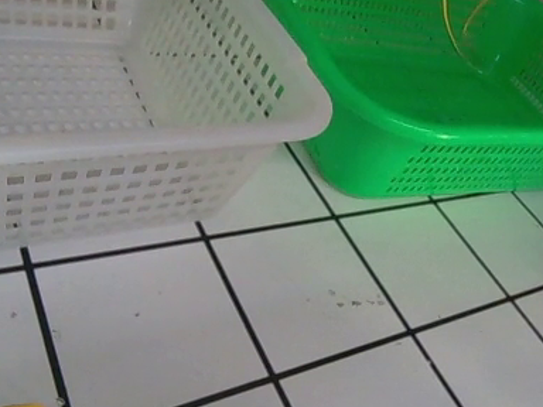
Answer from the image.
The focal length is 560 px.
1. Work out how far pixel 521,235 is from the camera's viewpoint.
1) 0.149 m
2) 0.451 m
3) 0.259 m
2) 0.451 m
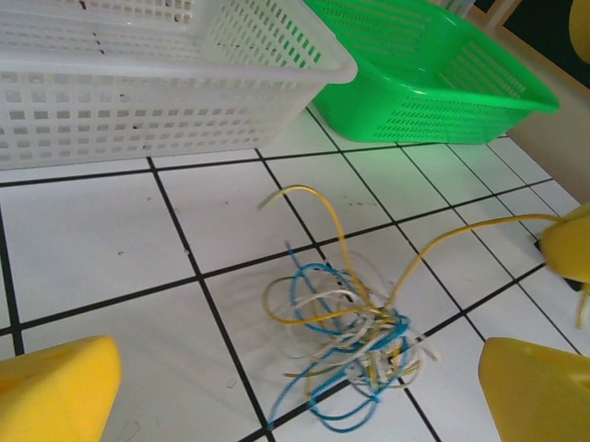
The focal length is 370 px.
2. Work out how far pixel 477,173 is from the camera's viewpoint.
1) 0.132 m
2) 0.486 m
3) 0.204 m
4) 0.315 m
2) 0.486 m
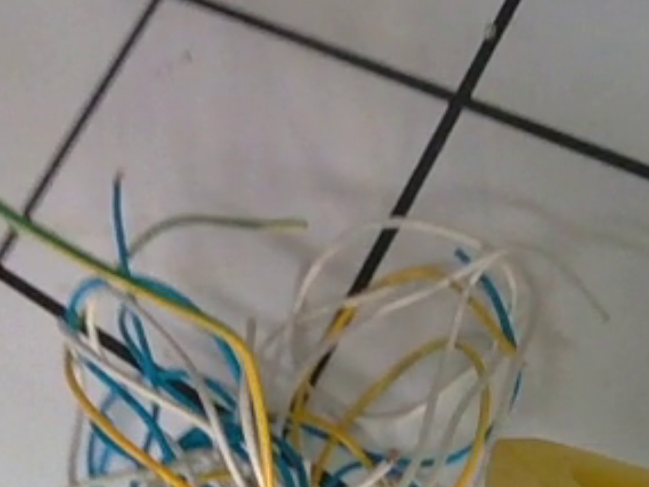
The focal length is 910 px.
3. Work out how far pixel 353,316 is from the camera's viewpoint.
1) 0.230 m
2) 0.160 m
1) 0.230 m
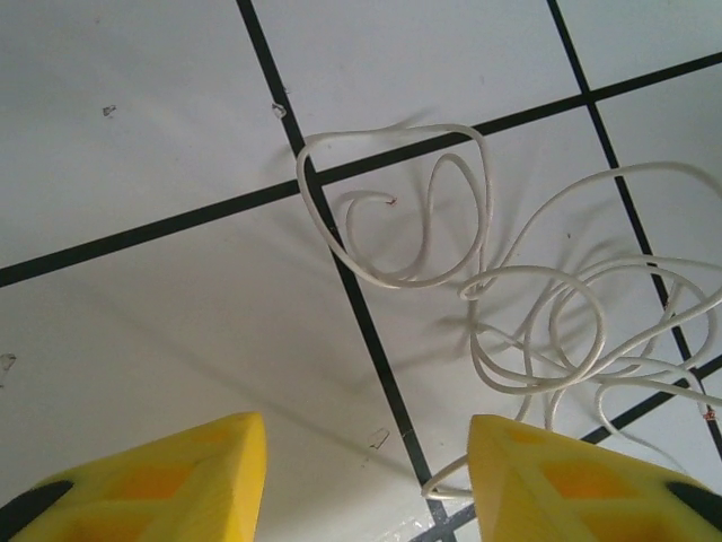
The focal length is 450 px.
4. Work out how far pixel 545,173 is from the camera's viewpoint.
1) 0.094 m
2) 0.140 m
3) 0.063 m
2) 0.140 m
